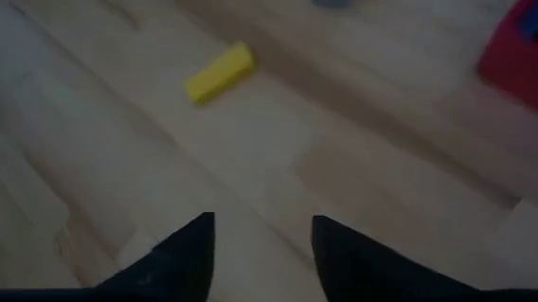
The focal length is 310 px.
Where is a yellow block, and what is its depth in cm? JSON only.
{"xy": [233, 65], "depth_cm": 30.0}
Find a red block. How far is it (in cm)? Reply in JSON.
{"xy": [507, 67], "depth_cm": 21.8}
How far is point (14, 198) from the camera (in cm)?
37.6
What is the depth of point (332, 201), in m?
0.27
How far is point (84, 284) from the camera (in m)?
0.33
